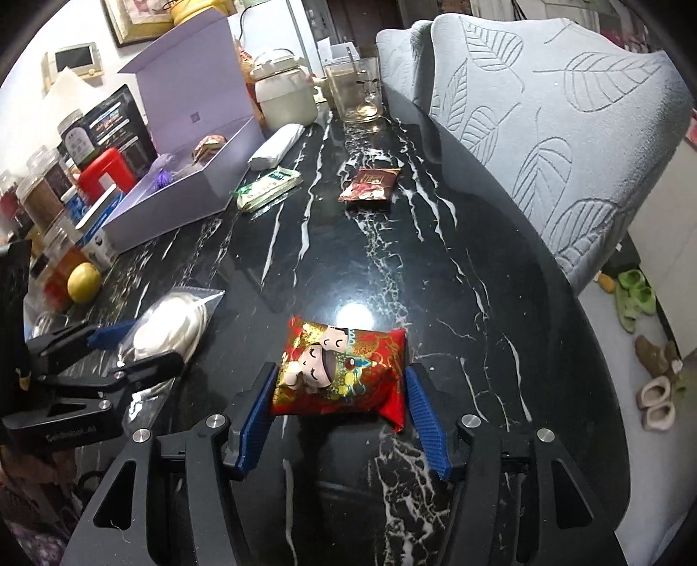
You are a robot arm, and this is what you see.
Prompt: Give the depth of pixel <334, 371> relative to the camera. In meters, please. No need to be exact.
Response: It's roughly 0.10 m from the lens.

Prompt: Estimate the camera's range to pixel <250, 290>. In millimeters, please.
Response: Looks like 185 mm.

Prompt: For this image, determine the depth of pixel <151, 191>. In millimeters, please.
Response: Roughly 368 mm.

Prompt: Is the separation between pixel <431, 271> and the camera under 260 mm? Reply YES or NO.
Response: YES

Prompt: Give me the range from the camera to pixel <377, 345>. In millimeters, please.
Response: That's 108 mm.

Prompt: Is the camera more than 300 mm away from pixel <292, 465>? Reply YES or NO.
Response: NO

